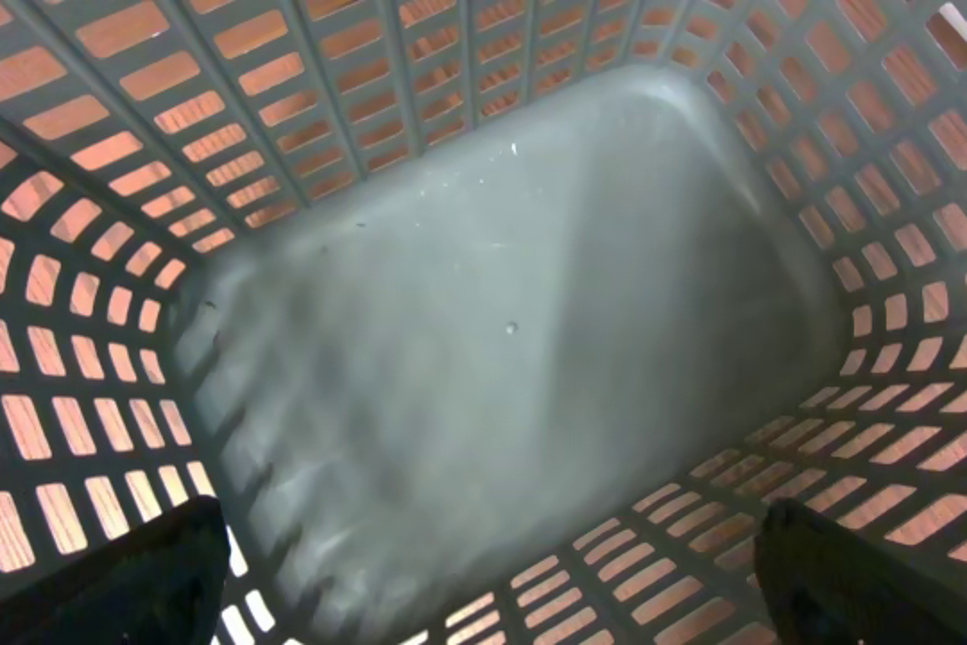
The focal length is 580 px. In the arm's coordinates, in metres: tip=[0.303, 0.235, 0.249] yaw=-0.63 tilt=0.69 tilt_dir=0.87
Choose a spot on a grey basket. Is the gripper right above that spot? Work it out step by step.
Grey basket: at (136, 131)
Going straight down, the gripper lands at: (460, 482)
Offset right in the picture ≈ -0.125 m
Offset up in the picture ≈ 0.127 m
Picture right, in the arm's axes = (cos(yaw), sin(yaw)) = (cos(-0.63), sin(-0.63)) = (0.808, -0.589)
Picture up, in the arm's axes = (-sin(yaw), cos(yaw)) = (0.589, 0.808)
Move = offset right × picture right + offset up × picture up = -0.125 × (0.808, -0.589) + 0.127 × (0.589, 0.808) = (-0.026, 0.176) m
Goal = tip + move = (0.303, 0.235) + (-0.026, 0.176) = (0.277, 0.411) m
Length of the move = √((-0.026)² + 0.176²) = 0.178 m
Lined up (within 0.02 m)? 0.178 ≥ 0.02, so no
